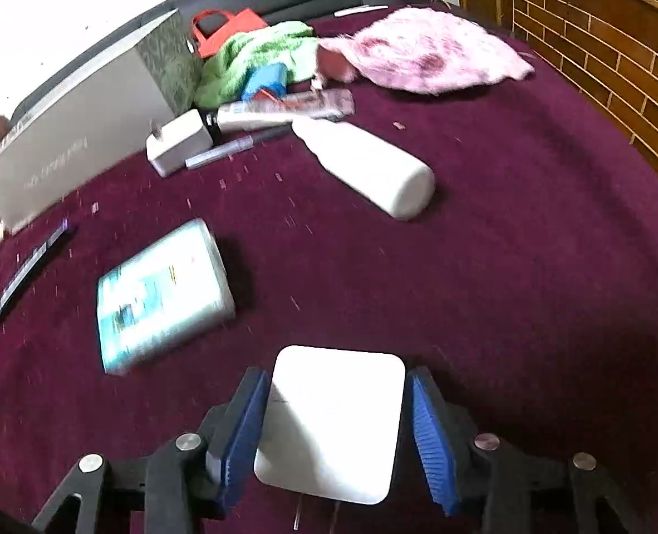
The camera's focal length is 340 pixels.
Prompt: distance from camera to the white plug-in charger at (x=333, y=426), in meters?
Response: around 0.093 meters

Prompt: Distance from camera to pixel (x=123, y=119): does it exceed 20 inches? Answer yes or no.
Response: no

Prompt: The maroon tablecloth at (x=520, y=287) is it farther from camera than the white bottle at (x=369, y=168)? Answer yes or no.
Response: no

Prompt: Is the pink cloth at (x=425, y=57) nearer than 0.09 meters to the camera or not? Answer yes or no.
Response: no

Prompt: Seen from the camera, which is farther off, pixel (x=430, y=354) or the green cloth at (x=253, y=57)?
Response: the green cloth at (x=253, y=57)

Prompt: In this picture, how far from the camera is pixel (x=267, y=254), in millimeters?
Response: around 171 millimeters

